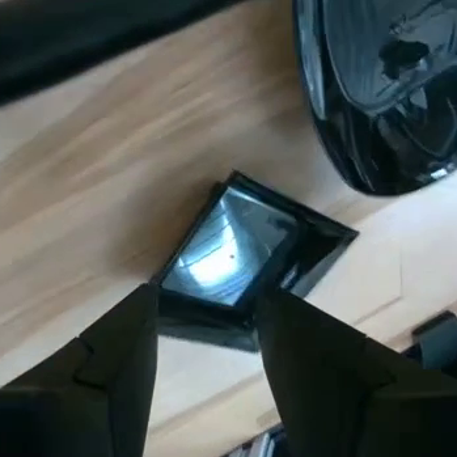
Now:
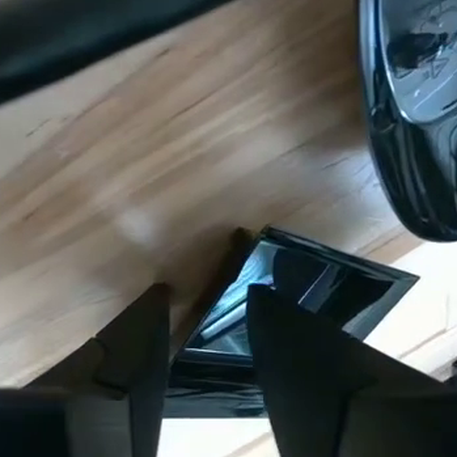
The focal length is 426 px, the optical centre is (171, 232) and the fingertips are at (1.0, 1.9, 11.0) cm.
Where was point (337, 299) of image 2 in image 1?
[294, 254]
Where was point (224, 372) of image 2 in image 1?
[205, 309]
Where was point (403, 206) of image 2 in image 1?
[343, 167]
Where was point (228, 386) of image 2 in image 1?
[211, 323]
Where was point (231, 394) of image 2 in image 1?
[214, 330]
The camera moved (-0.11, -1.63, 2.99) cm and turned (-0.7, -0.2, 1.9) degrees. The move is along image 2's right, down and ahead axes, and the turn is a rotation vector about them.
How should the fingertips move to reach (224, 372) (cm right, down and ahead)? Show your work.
Match in image 1: (205, 309)
Lens distortion: small
Without the rotation = (205, 309) rotated by (0.7, 0.2, -1.9) degrees = (209, 302)
Shift in y = 302 − 372 = -70 px
Pixels from centre = 302 − 232 = 70 px
Depth = (focal length × move down − pixels from centre × move ahead) / shift = (426 × (-1.63) − 70 × 2.99) / (-70) = (-694.38 − 209.3) / (-70) = -903.68 / (-70) = 12.9 cm
Right of the camera = (x − centre x) × depth / focal length = (224 − 171) × 12.9 / 426 = 1.6 cm
Down from the camera = (y − centre y) × depth / focal length = (372 − 232) × 12.9 / 426 = 4.2 cm
From the fingertips = (right, down, depth) − fingertips = (1.6, 4.2, 12.9) − (1.0, 1.9, 11.0) = (0.6, 2.3, 1.9) cm
If I closed now, would that point be between the fingertips? no
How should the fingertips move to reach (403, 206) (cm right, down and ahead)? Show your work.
Match in image 1: (343, 167)
Lens distortion: small
Without the rotation = (343, 167) rotated by (0.7, 0.2, -1.9) degrees = (343, 156)
Shift in x = 343 − 403 = -60 px
Pixels from centre = 343 − 171 = 172 px
Depth = (focal length × move right − pixels from centre × move ahead) / shift = (426 × (-0.11) − 172 × 2.99) / (-60) = (-46.86 − 514.28) / (-60) = -561.14 / (-60) = 9.4 cm
Right of the camera = (x − centre x) × depth / focal length = (403 − 171) × 9.4 / 426 = 5.1 cm
Down from the camera = (y − centre y) × depth / focal length = (206 − 232) × 9.4 / 426 = -0.6 cm
From the fingertips = (right, down, depth) − fingertips = (5.1, -0.6, 9.4) − (1.0, 1.9, 11.0) = (4.1, -2.5, -1.6) cm
If I closed now, would that point be between the fingertips? no
